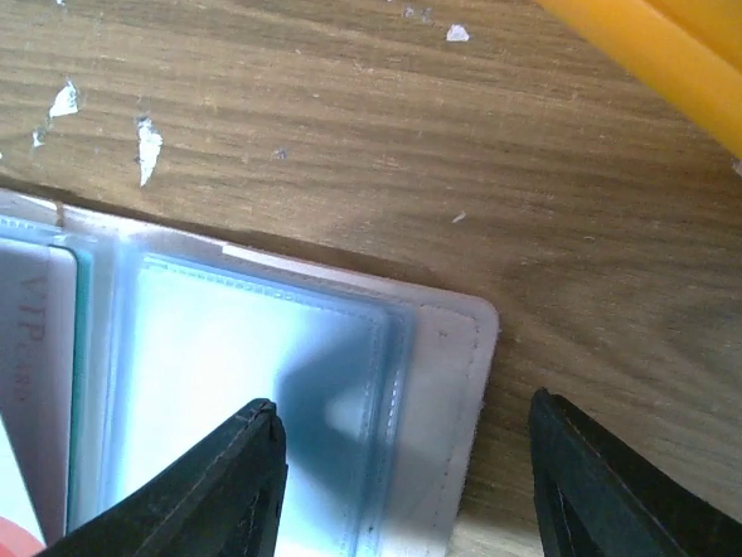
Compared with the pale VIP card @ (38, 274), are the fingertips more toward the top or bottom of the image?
bottom
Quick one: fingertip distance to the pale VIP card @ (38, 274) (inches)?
3.4 in
